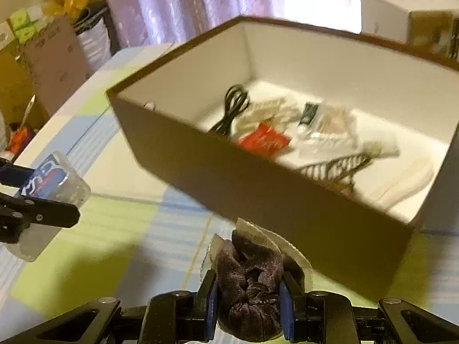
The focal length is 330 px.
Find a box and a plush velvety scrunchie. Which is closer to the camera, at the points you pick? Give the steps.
Box: pixel (435, 20), depth ≈ 37.0 cm
Plush velvety scrunchie: pixel (249, 269), depth ≈ 12.7 cm
Comparison: 12.7 < 37.0
Closer to the camera: plush velvety scrunchie
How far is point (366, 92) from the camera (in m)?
0.405
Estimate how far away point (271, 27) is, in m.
0.434
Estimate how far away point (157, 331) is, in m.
0.074
